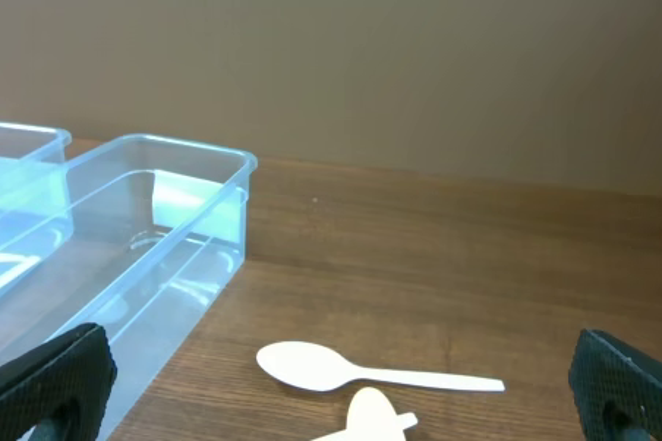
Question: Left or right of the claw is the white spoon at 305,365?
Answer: Left

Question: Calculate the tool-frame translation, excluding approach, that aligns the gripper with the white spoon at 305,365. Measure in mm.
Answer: Left: 25 millimetres, down: 171 millimetres

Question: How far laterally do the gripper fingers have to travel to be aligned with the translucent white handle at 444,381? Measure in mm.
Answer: Right: 69 millimetres

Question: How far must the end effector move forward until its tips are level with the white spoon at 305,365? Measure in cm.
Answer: 15.9 centimetres

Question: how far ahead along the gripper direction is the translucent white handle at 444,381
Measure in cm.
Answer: 16.3 centimetres

